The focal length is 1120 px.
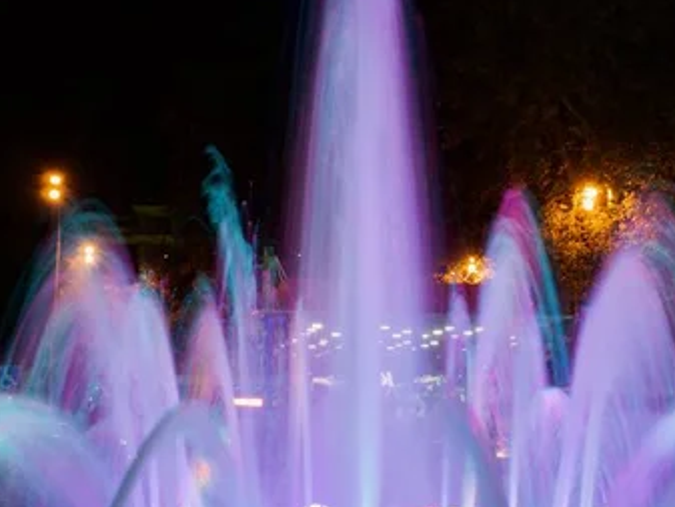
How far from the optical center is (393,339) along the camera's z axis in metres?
15.0

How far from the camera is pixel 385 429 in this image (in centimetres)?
1396

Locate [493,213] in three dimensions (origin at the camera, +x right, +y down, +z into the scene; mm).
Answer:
(3616, -927, 25967)

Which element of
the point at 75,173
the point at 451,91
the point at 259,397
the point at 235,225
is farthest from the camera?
the point at 75,173

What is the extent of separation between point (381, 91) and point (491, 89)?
962cm

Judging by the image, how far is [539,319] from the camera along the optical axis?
24.9 m

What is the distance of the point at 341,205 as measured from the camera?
14.5 m

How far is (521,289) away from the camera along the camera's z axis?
23.5 metres

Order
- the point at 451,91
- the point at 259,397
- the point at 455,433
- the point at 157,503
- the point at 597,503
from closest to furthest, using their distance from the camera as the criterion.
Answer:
the point at 455,433 < the point at 157,503 < the point at 597,503 < the point at 259,397 < the point at 451,91

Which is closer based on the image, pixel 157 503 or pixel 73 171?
pixel 157 503

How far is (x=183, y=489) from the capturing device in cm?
1334

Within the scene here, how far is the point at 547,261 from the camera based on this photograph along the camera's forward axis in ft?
81.2

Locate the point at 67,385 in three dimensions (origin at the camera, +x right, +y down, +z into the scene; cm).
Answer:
(-684, 334, 2844)

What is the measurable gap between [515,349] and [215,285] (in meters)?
12.3

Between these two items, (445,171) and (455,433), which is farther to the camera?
(445,171)

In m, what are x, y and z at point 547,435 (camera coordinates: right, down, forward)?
(3.38, 2.93, 18.01)

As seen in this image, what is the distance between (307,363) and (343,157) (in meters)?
5.66

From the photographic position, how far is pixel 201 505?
562 inches

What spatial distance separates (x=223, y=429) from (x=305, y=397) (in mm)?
3610

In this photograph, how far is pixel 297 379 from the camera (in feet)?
61.2

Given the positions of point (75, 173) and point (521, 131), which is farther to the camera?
point (75, 173)

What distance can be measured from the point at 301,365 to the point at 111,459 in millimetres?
4478

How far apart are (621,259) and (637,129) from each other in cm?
287
